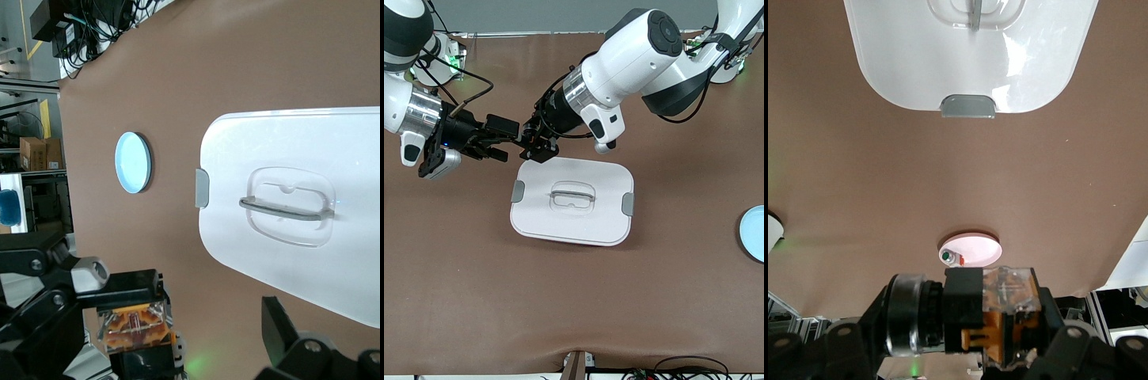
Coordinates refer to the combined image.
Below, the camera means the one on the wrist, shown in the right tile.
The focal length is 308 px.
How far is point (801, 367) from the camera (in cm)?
10.1
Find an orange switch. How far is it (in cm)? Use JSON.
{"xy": [991, 305], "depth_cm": 12.0}
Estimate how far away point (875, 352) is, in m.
0.121
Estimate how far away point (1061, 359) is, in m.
0.092
